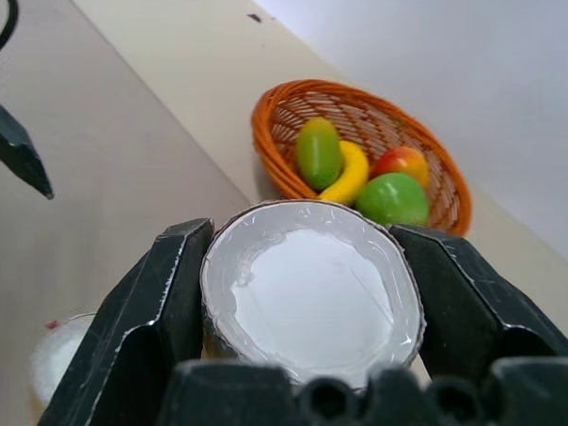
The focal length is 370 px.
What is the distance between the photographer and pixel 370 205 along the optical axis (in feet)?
1.28

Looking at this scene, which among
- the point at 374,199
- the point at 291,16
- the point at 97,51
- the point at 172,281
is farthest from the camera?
the point at 291,16

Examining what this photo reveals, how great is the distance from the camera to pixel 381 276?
3.35 inches

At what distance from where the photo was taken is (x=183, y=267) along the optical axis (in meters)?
0.07

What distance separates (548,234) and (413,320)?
0.62 m

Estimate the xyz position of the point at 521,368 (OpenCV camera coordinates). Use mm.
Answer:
(36, 24, 57)

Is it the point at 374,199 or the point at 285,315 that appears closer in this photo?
the point at 285,315

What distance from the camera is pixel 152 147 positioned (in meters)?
0.42

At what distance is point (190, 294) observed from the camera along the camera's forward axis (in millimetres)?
75

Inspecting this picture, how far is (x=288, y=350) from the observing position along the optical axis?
74 mm

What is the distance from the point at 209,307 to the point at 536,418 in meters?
0.06

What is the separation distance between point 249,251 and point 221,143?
0.39 meters

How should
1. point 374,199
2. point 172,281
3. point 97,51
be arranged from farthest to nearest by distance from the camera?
1. point 97,51
2. point 374,199
3. point 172,281

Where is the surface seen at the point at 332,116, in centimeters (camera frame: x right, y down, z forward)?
(6.5, -13.0, 50.5)

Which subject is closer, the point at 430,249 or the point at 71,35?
the point at 430,249

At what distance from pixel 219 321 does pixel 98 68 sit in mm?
513

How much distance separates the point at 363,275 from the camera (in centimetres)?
8.6

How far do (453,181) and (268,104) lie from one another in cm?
24.6

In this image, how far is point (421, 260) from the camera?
0.08m

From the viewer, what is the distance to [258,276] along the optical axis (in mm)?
85

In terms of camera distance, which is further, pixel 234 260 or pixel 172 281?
pixel 234 260

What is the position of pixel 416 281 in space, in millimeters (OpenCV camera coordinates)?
(29, 15, 83)
